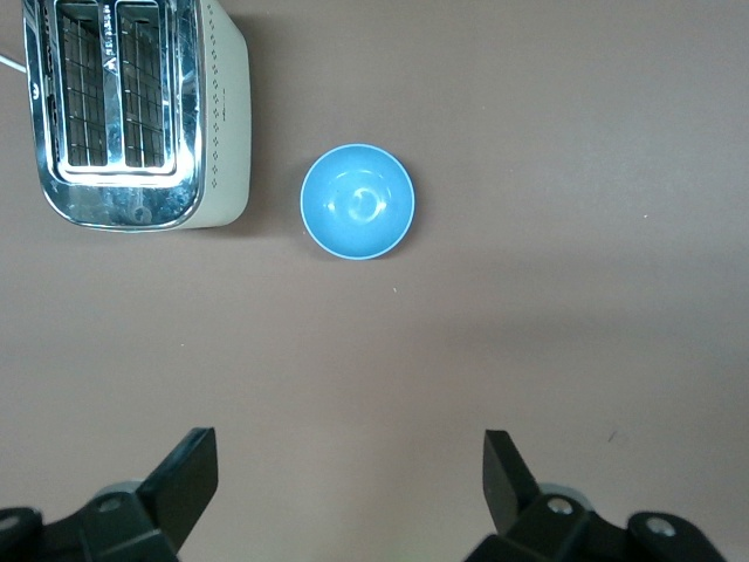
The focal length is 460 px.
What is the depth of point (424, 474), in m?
0.642
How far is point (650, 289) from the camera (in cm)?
60.1
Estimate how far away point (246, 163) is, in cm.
53.4
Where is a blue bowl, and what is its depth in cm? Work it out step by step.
Location: (357, 190)
Opposite edges: (358, 144), (358, 259)
Apparent span = 259 - 144 = 115 px
Real span: about 13.7 cm
Distance from the camera = focal length * real span / apparent span = 460 * 13.7 / 115 = 54.8 cm
